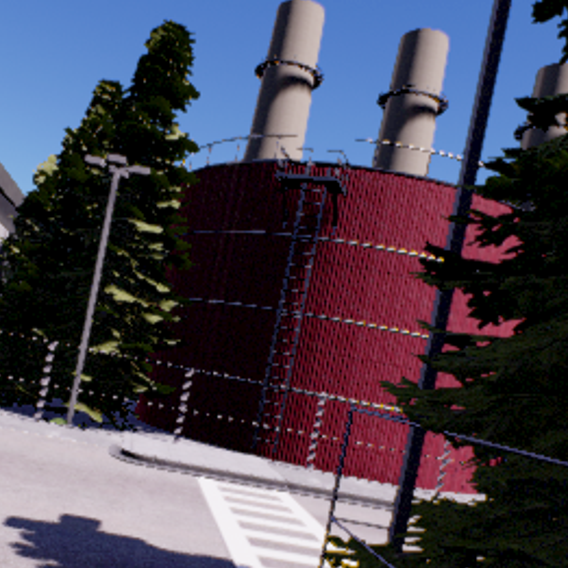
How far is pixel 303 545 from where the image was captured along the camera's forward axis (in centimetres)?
1458

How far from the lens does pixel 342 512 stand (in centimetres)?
1969

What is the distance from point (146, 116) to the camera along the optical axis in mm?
28524

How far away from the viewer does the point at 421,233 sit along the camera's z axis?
2919cm

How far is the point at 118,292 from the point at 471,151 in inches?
762

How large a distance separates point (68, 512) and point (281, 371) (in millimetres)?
15954

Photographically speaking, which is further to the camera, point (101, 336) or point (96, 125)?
point (96, 125)

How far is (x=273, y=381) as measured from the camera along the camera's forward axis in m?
28.4

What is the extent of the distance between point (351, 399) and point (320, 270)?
17.7ft

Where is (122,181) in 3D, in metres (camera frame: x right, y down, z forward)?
(-7.04, -4.30, 30.11)

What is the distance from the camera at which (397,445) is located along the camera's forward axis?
28233 millimetres

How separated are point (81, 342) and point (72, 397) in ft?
8.92

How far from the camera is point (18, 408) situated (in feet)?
90.8

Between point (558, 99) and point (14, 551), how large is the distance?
32.4 feet

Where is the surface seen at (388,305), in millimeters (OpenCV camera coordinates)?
(4006, 1012, 28663)

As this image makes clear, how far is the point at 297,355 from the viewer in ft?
93.1

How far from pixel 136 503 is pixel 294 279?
1524cm

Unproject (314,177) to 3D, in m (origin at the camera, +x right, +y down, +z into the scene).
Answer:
(0.99, -3.88, 27.44)

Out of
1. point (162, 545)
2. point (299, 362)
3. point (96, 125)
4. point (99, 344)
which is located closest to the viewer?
point (162, 545)

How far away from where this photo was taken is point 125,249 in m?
27.9

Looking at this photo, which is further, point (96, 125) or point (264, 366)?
point (96, 125)

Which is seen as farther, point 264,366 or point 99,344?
point 264,366

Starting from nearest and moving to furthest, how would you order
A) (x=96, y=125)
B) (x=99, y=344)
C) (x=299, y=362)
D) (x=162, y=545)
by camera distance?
1. (x=162, y=545)
2. (x=99, y=344)
3. (x=299, y=362)
4. (x=96, y=125)
